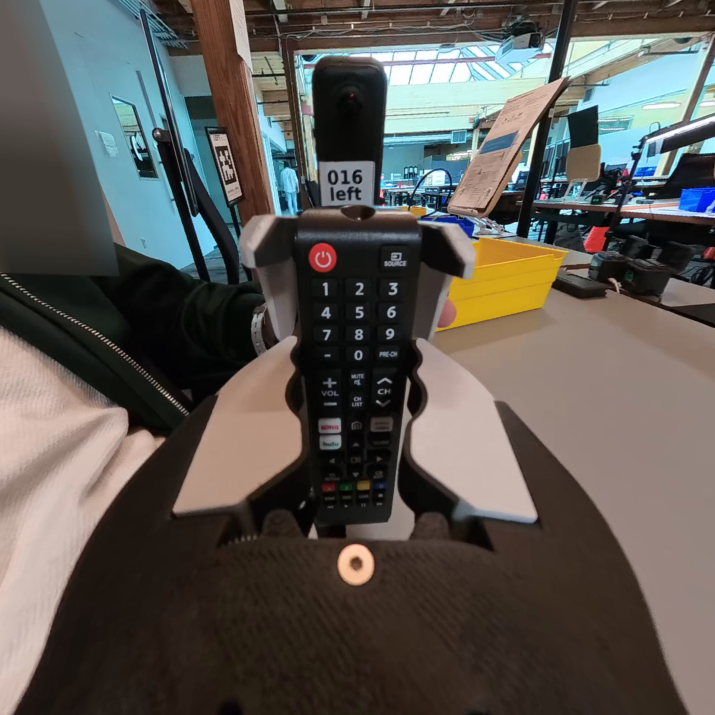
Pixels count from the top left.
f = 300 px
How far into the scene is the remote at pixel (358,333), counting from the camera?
0.115m
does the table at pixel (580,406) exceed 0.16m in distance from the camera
yes
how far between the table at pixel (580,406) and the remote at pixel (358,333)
0.326m
